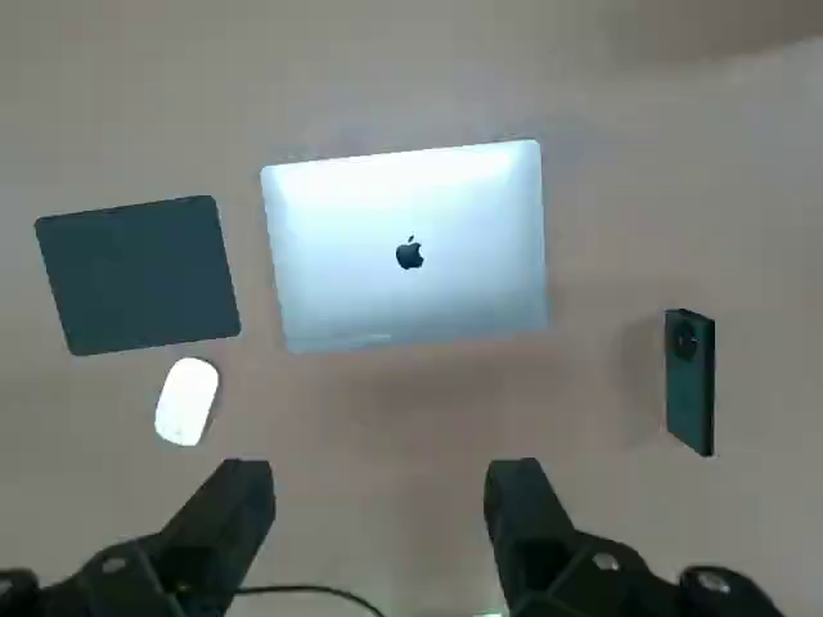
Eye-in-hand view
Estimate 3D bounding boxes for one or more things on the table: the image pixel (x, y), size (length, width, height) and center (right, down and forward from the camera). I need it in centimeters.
dark green smartphone: [689, 336], [15.7, 2.3, 6.8], [31.4, 8.0, 56.3] cm

